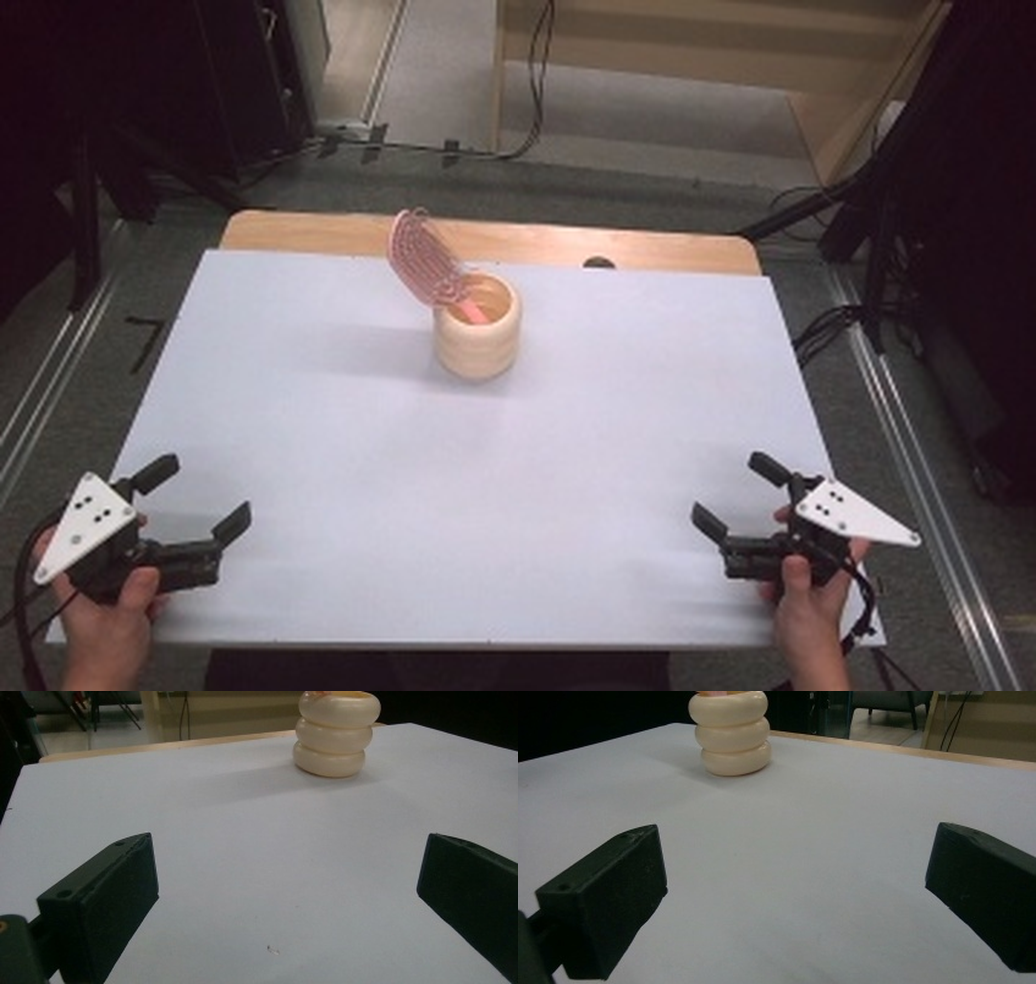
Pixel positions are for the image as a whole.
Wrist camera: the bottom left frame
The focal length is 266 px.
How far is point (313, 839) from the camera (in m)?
0.252
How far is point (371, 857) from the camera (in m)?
0.234
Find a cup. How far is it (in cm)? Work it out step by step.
Pixel: (332, 736)
Opposite edges: (295, 727), (371, 737)
Span in the image = sqrt((371 - 295)^2 + (737 - 727)^2) = 77 px
Actual span ≈ 9.8 cm
Distance from the camera = focal length * actual span / span in the image = 266 * 9.8 / 77 = 33.9 cm
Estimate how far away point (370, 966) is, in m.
0.154
